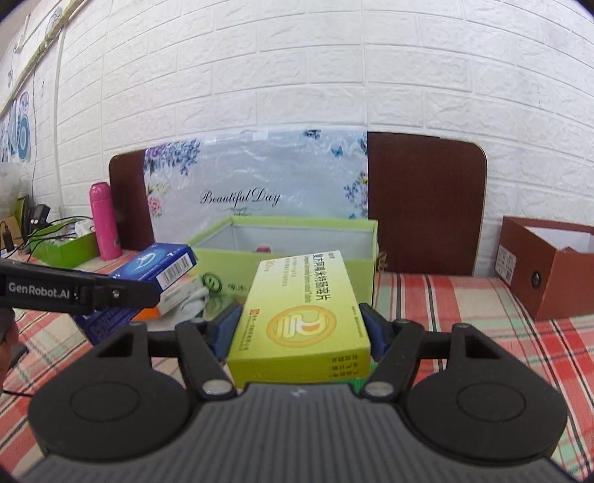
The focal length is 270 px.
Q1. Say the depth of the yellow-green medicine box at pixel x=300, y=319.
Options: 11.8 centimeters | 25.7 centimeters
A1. 11.8 centimeters

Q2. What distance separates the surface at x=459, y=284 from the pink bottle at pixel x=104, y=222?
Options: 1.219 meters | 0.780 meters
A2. 0.780 meters

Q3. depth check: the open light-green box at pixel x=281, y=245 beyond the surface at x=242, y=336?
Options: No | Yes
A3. Yes

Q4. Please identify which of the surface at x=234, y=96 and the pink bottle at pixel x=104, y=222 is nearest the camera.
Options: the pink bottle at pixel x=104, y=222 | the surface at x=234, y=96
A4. the surface at x=234, y=96

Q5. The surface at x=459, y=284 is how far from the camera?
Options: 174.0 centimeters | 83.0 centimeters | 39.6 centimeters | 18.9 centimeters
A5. 39.6 centimeters

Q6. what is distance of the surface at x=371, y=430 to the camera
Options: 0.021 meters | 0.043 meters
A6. 0.043 meters

